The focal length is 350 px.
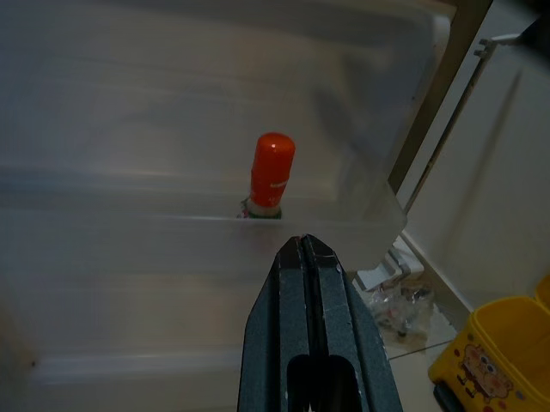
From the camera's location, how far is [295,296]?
77 mm

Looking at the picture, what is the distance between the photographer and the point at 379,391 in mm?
63

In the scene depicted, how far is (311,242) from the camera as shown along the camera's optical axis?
0.10 m

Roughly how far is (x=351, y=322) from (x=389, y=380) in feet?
0.04

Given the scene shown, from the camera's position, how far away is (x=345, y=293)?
79 millimetres

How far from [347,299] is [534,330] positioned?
3.329ft

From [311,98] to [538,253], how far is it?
83.1cm

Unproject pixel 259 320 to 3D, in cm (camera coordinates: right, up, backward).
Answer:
(-0.4, -2.5, -7.5)

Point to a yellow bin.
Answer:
[498, 360]

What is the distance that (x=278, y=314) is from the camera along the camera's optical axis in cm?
7.4

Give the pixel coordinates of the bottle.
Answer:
(271, 177)

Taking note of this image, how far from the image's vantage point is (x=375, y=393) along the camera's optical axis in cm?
6.3

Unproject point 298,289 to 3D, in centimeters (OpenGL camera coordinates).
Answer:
(0.5, -1.9, -7.9)

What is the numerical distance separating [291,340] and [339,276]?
0.073ft

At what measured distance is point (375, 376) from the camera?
65 millimetres

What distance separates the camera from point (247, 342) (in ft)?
0.23
